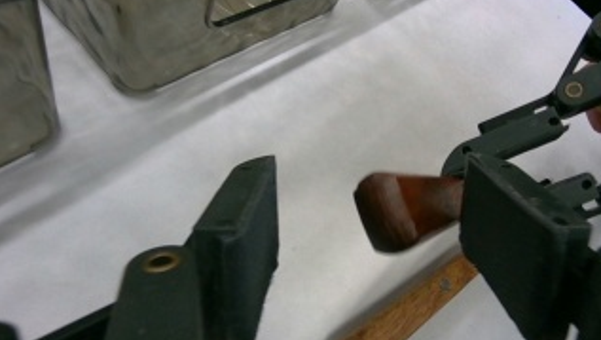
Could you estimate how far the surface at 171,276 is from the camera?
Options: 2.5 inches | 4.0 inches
2.5 inches
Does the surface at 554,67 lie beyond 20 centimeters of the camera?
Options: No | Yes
Yes
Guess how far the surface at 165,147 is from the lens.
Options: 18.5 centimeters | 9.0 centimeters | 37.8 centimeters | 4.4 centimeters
18.5 centimeters
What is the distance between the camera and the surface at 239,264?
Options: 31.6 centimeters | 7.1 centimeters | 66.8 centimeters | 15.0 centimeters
7.1 centimeters
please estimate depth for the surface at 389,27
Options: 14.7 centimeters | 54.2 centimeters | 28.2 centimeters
28.2 centimeters
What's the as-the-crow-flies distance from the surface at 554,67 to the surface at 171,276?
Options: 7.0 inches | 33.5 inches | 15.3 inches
15.3 inches
